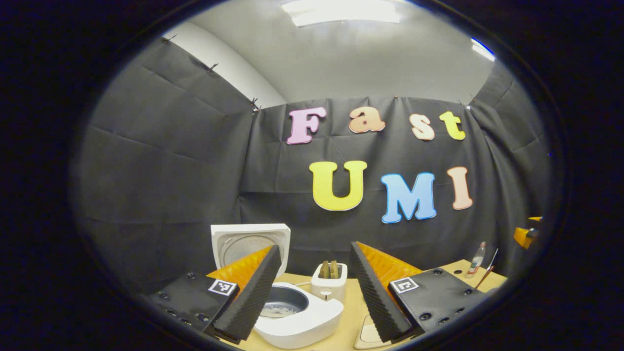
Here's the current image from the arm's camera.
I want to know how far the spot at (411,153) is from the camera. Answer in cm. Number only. 83.2
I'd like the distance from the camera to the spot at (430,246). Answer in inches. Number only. 24.0
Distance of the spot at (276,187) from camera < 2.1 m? Yes.
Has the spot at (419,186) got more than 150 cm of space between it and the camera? No.
